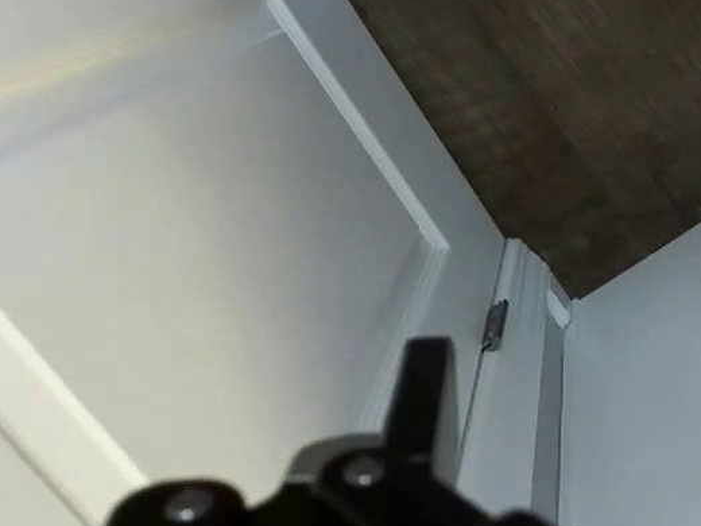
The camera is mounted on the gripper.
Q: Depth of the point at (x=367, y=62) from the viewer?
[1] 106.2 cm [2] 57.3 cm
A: 1
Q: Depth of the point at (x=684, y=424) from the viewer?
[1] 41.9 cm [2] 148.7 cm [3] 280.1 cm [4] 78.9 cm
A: 4
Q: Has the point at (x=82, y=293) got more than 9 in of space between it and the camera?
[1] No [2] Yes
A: 2
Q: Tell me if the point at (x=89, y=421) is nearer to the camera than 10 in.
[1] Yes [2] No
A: 2
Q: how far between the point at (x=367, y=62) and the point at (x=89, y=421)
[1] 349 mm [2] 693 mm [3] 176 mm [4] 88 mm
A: 2
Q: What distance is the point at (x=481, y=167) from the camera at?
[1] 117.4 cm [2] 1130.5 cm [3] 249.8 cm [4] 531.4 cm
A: 1
